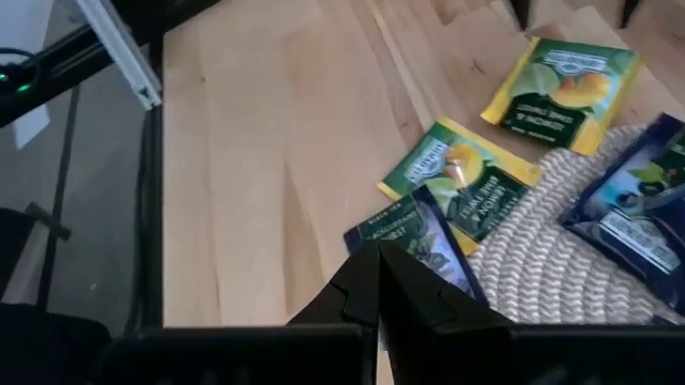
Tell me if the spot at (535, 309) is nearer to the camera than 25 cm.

yes

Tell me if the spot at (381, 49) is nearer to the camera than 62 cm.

yes

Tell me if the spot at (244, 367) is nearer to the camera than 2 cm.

no

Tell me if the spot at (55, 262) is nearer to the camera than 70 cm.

no

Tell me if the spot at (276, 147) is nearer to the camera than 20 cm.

no

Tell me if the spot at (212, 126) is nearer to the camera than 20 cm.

no

